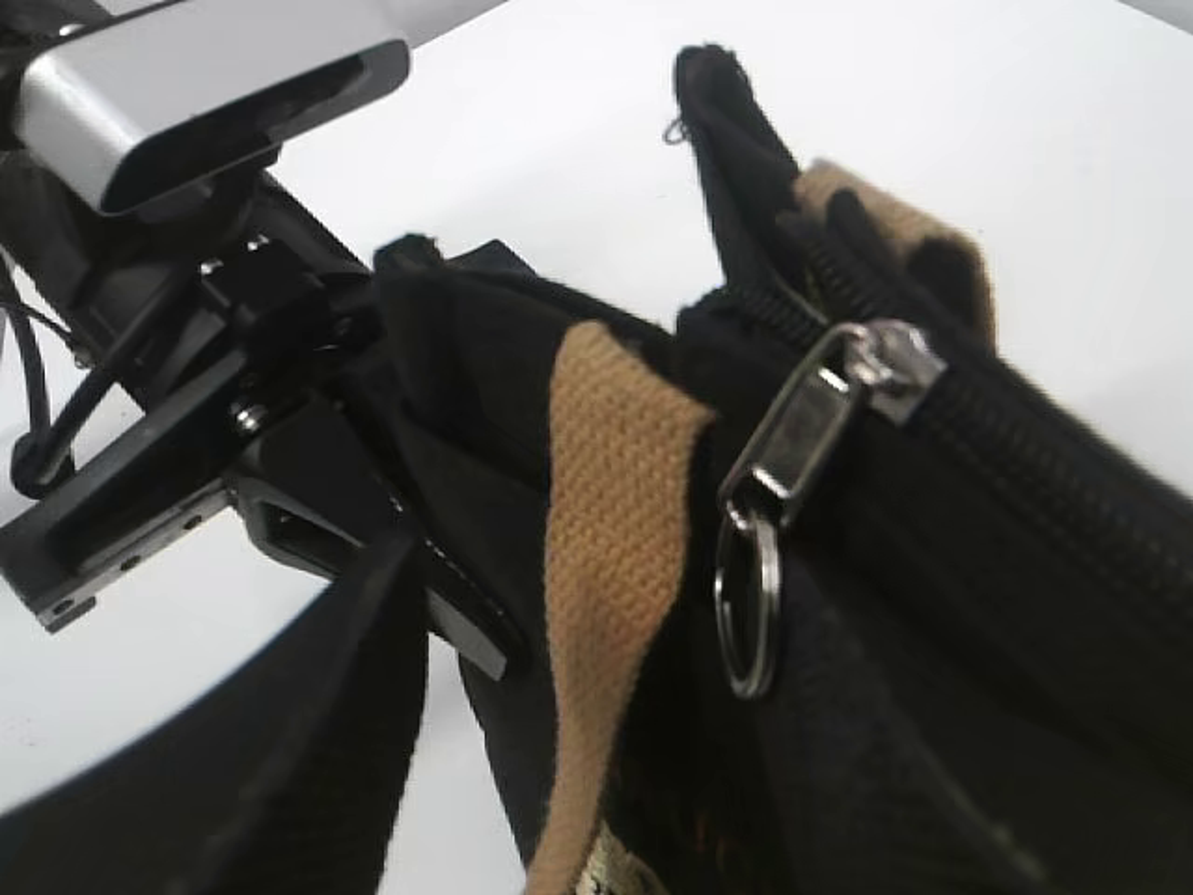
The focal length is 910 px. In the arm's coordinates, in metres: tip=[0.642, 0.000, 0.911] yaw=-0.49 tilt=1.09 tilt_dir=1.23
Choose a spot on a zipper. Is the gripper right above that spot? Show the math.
Zipper: at (822, 418)
Where the gripper would land: (616, 645)
Gap right in the picture ≈ 0.033 m
Gap up in the picture ≈ 0.010 m
Picture right, in the arm's axes = (cos(yaw), sin(yaw)) = (cos(-0.49), sin(-0.49)) = (0.882, -0.471)
Picture up, in the arm's axes = (-sin(yaw), cos(yaw)) = (0.471, 0.882)
Move = gap right × picture right + gap up × picture up = 0.033 × (0.882, -0.471) + 0.010 × (0.471, 0.882) = (0.034, -0.007) m
Target = tip + move = (0.642, 0.000) + (0.034, -0.007) = (0.676, -0.007) m
Length of the move = √(0.034² + (-0.007)²) = 0.035 m
Lined up (within 0.02 m)? 0.035 ≥ 0.02, so no
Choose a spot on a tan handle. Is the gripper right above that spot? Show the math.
Tan handle: at (608, 543)
Where the gripper would land: (616, 645)
Gap right in the picture ≈ 0.001 m
Gap up in the picture ≈ 0.012 m
Picture right, in the arm's axes = (cos(yaw), sin(yaw)) = (cos(-0.49), sin(-0.49)) = (0.882, -0.471)
Picture up, in the arm's axes = (-sin(yaw), cos(yaw)) = (0.471, 0.882)
Move = gap right × picture right + gap up × picture up = 0.001 × (0.882, -0.471) + 0.012 × (0.471, 0.882) = (0.007, 0.010) m
Target = tip + move = (0.642, 0.000) + (0.007, 0.010) = (0.649, 0.010) m
Length of the move = √(0.007² + 0.010²) = 0.012 m
Lined up (within 0.02 m)? 0.012 < 0.02, so yes
